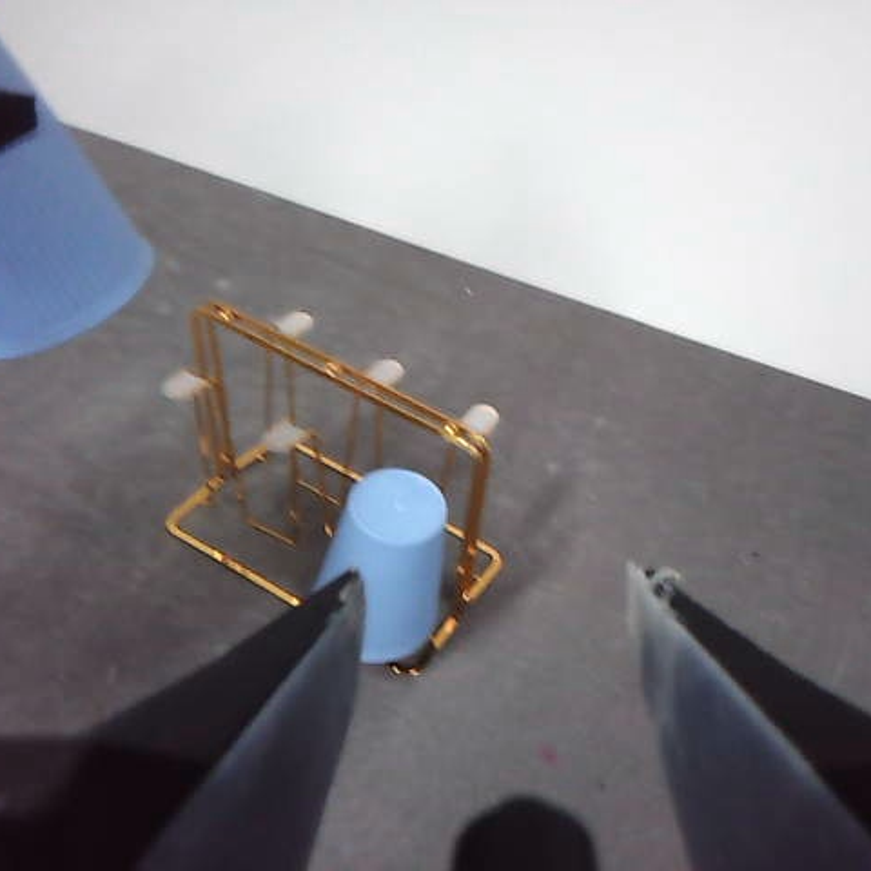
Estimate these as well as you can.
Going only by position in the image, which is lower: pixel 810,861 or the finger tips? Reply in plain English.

Pixel 810,861 is lower in the image.

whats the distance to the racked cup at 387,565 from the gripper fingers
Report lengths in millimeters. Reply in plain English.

Straight-line range from the fingertips to the racked cup at 387,565: 341 mm.

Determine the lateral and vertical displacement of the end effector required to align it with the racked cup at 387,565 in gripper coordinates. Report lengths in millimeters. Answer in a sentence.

The in-plane displacement from the gripper axis to the racked cup at 387,565 amounts to 71 mm left and 165 mm down.

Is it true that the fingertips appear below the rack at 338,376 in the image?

Yes.

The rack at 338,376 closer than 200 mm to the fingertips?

no

